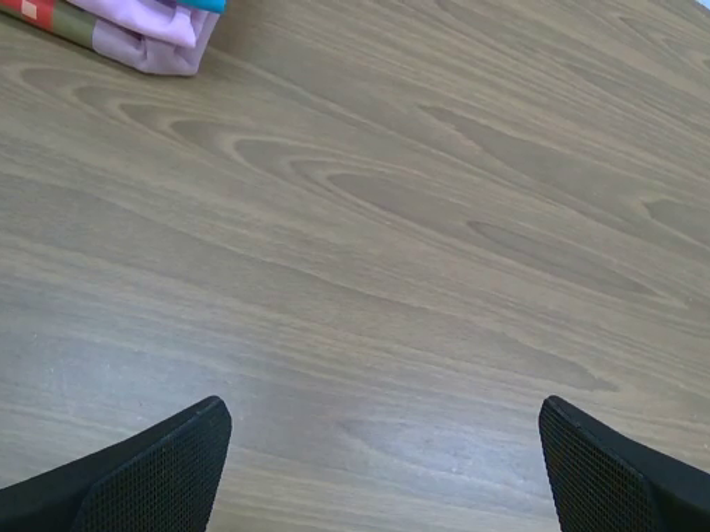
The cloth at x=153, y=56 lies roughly 263 millimeters from the fingertips.
